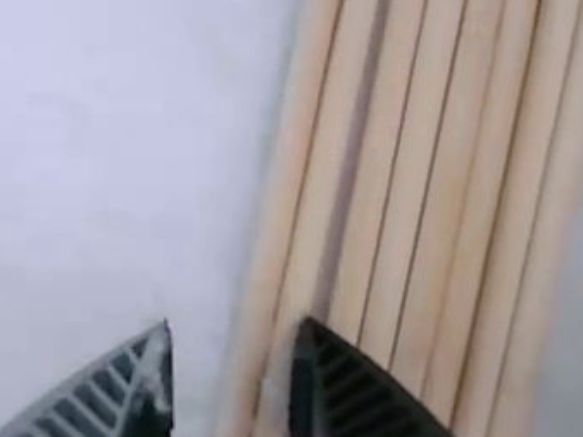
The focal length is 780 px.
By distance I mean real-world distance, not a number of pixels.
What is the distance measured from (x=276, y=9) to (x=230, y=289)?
0.052 metres

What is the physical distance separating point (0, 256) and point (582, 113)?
109mm

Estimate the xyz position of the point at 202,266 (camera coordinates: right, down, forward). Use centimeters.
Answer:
(-1.7, 0.9, 14.7)

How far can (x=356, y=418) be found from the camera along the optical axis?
0.352ft

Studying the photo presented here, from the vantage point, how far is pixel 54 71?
14.6 centimetres

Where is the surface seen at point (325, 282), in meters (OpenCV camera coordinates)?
(0.006, 0.012, 0.143)

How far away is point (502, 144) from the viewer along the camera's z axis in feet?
0.457

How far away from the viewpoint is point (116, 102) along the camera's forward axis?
145 mm

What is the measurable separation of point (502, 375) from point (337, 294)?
0.105 ft

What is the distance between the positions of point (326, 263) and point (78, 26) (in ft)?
0.212

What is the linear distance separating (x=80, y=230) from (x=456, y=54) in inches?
3.00

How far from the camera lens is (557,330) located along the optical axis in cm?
14.4

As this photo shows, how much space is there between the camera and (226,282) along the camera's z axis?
0.147 m

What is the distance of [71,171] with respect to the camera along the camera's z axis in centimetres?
14.7

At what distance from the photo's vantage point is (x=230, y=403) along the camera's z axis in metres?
0.146

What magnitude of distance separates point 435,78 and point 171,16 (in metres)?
0.049

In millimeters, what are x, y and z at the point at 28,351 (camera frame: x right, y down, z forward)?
(-52, 26, 150)

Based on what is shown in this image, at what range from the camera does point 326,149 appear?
0.140 metres
